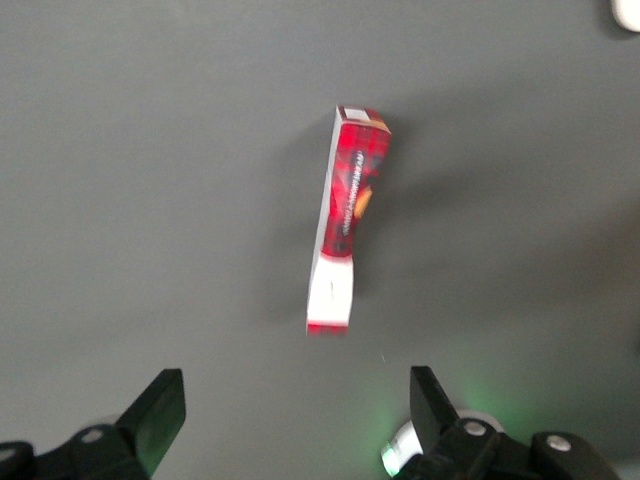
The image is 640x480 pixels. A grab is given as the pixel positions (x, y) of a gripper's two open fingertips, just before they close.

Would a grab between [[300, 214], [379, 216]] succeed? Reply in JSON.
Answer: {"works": true}

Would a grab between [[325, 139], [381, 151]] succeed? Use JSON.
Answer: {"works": false, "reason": "off_balance"}

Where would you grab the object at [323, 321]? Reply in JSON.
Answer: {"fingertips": [[311, 225], [361, 231]]}

